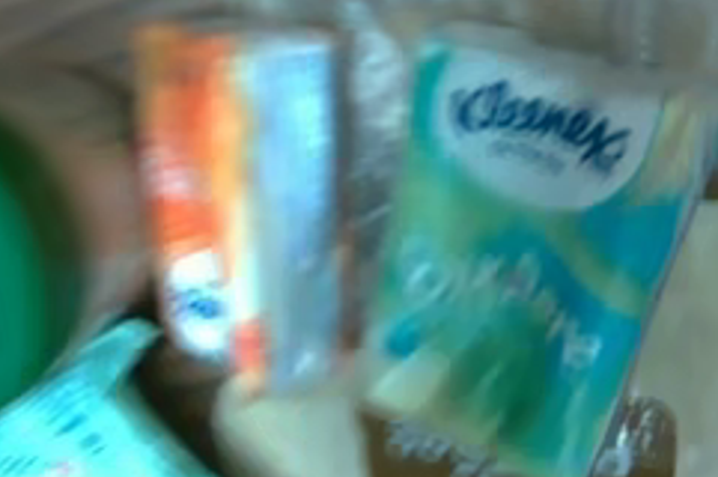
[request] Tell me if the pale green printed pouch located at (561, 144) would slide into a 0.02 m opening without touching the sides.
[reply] no
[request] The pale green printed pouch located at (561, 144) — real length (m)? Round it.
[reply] 0.07 m
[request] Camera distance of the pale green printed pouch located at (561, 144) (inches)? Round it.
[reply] 6 in
